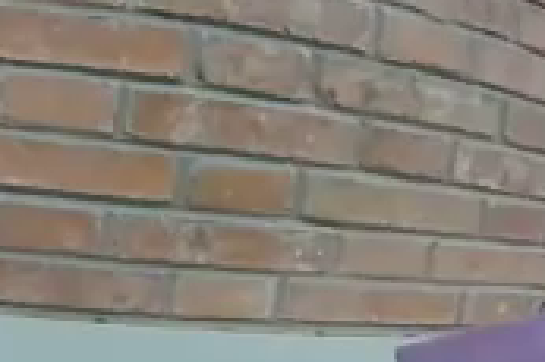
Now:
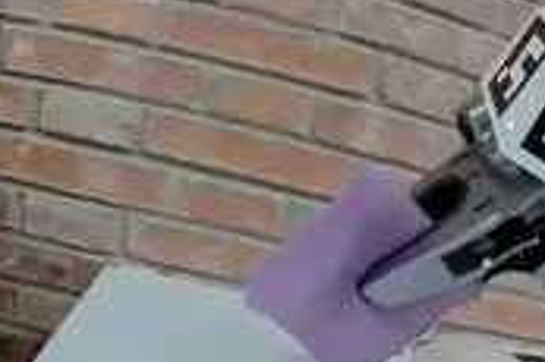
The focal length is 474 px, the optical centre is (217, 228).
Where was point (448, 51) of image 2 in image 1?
[276, 15]
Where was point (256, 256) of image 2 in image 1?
[80, 278]
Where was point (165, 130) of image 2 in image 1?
out of view
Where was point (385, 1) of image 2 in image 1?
out of view
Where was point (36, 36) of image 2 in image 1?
out of view
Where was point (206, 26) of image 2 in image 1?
out of view
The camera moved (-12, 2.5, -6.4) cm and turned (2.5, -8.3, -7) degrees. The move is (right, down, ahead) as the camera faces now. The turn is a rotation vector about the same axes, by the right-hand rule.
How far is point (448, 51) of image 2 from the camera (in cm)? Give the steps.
In image 1: (276, 15)
Lens distortion: too large to triangulate
Estimated depth: about 49.3 cm
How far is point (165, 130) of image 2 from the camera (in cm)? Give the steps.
In image 1: out of view, so can't triangulate
Estimated depth: about 51.0 cm
